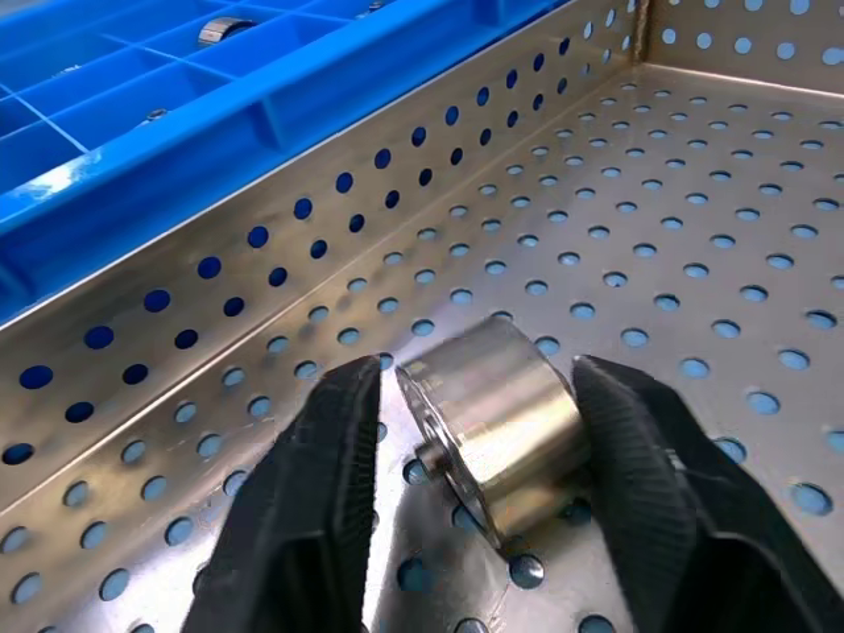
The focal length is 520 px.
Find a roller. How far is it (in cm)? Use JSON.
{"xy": [500, 422], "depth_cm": 8.9}
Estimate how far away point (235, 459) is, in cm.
12.5
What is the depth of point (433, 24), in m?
0.158
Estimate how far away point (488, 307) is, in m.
0.146
